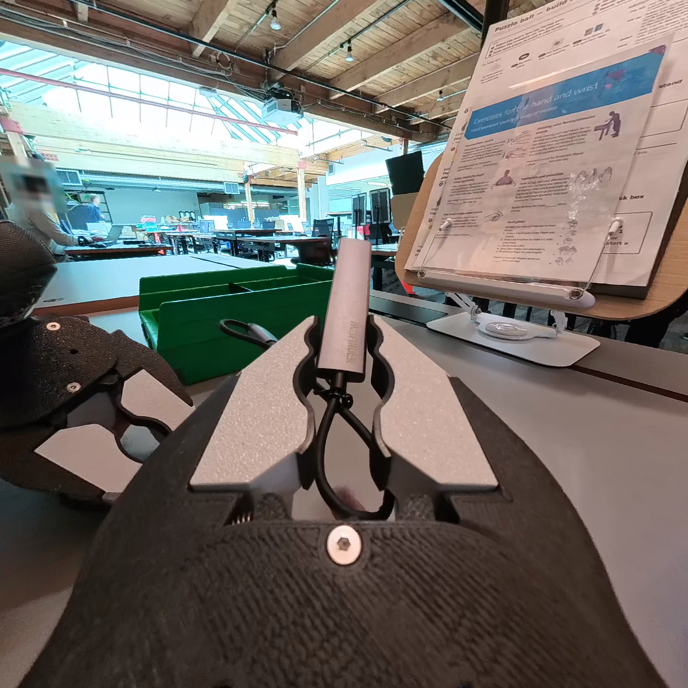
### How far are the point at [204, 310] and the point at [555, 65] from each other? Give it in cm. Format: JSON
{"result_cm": 56.4}

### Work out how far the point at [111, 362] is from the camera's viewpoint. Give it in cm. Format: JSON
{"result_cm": 18.2}

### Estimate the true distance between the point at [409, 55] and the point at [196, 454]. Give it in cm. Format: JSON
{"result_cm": 611.4}

